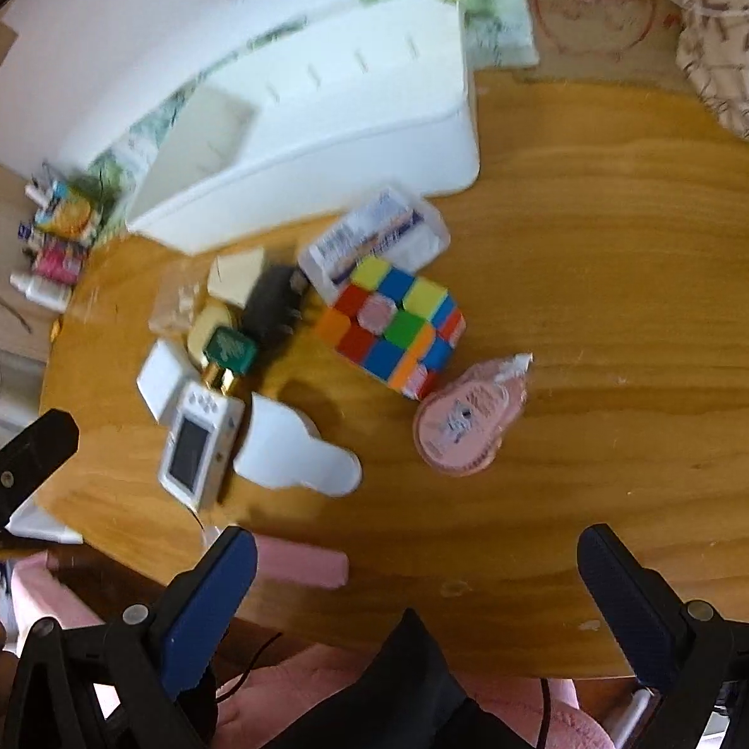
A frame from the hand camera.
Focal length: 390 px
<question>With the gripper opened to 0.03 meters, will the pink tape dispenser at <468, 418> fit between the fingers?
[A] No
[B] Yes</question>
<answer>A</answer>
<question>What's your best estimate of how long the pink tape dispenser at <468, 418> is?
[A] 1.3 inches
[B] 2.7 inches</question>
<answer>B</answer>
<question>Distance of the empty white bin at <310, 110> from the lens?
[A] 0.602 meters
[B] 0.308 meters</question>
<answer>B</answer>
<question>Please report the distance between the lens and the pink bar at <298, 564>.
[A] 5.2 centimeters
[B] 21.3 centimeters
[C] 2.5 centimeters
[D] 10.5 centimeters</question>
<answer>B</answer>
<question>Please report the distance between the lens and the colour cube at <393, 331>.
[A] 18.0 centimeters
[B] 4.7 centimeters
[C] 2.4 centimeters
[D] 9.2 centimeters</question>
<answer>A</answer>
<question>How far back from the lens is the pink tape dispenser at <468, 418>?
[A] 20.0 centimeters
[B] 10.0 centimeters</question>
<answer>A</answer>
